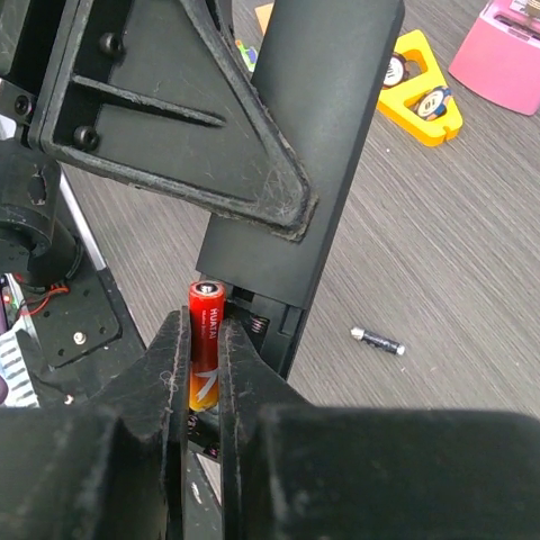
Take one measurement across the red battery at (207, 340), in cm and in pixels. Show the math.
Physical span ~ 3.7 cm
Edges: (207, 280), (207, 408)
Span in pixels = 408 - 280 = 128 px
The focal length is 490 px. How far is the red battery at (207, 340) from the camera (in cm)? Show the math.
Depth = focal length * physical span / span in pixels = 490 * 3.7 / 128 = 14.2 cm
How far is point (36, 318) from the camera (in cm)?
43.6
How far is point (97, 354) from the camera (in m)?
0.421
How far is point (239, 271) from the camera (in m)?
0.147
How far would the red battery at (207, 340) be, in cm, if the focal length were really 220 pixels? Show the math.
Depth = focal length * physical span / span in pixels = 220 * 3.7 / 128 = 6.4 cm
